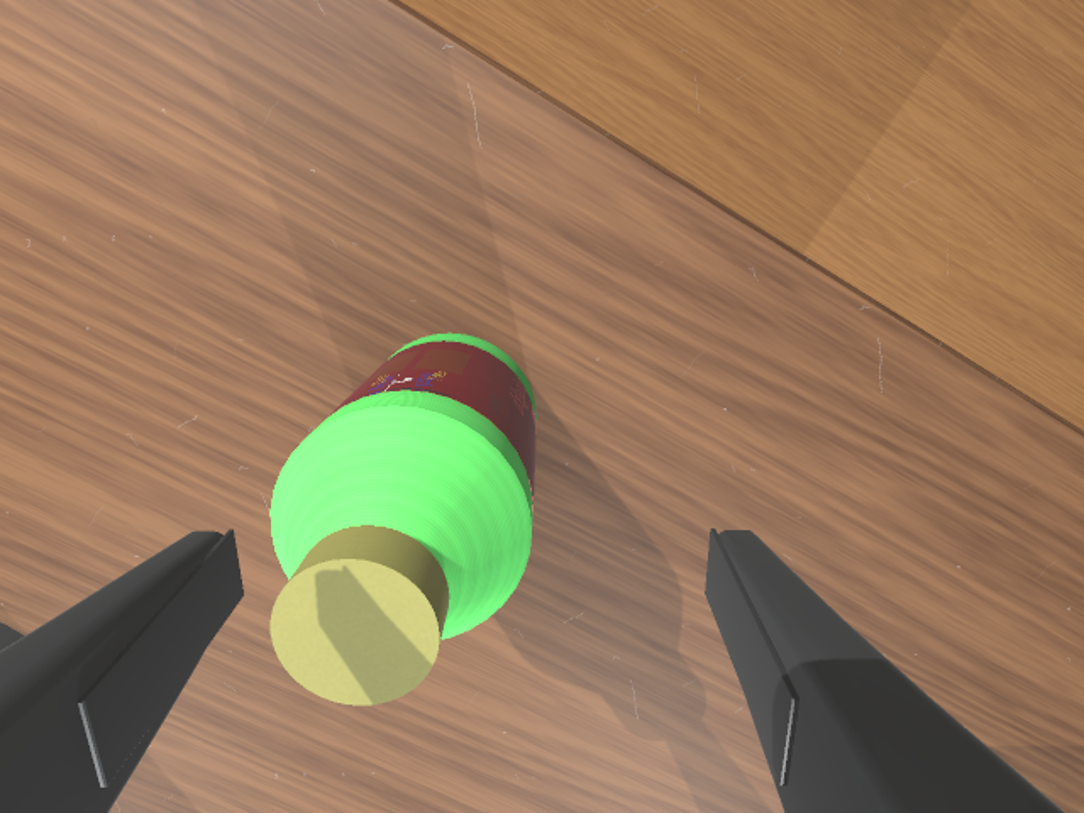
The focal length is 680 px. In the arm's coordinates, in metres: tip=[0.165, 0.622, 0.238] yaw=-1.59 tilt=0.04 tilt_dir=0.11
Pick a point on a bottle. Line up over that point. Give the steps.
Bottle: pixel (403, 519)
Spot straight below the gripper: (515, 353)
Gap right in the image ≈ -0.018 m
Gap up in the image ≈ -0.009 m
Image right, in the arm's axes = (cos(yaw), sin(yaw)) = (cos(-1.59), sin(-1.59)) = (-0.019, -1.000)
Image up, in the arm's axes = (-sin(yaw), cos(yaw)) = (1.000, -0.019)
Move = gap right * image right + gap up * image up = -0.018 * (-0.019, -1.000) + (-0.009) * (1.000, -0.019) = (-0.009, 0.018) m
Target = tip + move = (0.165, 0.622) + (-0.009, 0.018) = (0.156, 0.640) m
Distance to move = sqrt((-0.009)^2 + 0.018^2) = 0.02012 m
Already lined up (within 0.02 m)? 0.02012 >= 0.02, so no
